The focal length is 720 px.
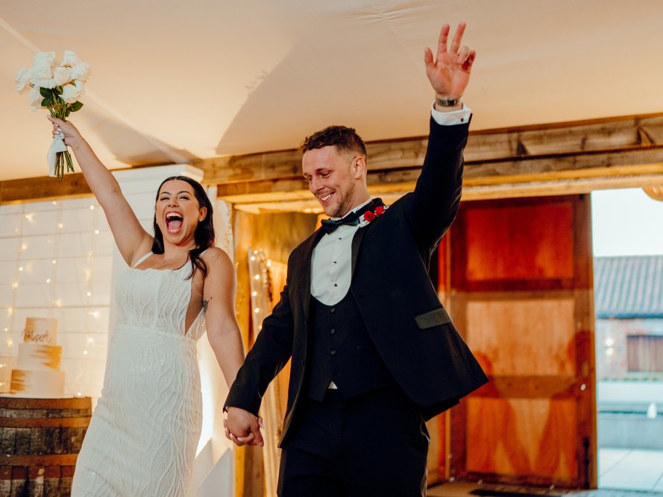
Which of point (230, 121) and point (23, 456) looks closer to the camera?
point (23, 456)

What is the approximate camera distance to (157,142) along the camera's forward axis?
4652mm

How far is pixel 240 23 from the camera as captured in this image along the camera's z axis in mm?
3099

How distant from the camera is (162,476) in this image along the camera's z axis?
8.55 ft

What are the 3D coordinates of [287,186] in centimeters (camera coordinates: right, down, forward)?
(-29, -41, 480)

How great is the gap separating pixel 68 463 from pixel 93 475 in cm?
98

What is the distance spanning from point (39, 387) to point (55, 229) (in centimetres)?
210

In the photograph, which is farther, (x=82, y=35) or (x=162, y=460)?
(x=82, y=35)

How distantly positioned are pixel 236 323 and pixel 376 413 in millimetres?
1005

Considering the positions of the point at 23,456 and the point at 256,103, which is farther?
the point at 256,103

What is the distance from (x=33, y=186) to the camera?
18.7 ft

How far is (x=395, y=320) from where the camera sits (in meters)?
1.88

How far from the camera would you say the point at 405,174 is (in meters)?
4.52

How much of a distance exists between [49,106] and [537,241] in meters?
4.64

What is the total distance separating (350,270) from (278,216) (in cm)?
360

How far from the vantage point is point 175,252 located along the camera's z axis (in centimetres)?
293

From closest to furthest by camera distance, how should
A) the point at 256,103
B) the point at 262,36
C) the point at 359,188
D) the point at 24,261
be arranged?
the point at 359,188 → the point at 262,36 → the point at 256,103 → the point at 24,261

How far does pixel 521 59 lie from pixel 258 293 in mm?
2536

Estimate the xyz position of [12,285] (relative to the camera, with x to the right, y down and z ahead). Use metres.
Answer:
(-2.58, 0.30, 5.79)

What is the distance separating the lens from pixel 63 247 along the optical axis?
565 cm

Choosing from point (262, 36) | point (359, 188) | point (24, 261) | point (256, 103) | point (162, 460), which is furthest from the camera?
point (24, 261)

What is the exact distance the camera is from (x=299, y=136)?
4.47 meters

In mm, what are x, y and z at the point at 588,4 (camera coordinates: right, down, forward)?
(1003, -954, 2837)
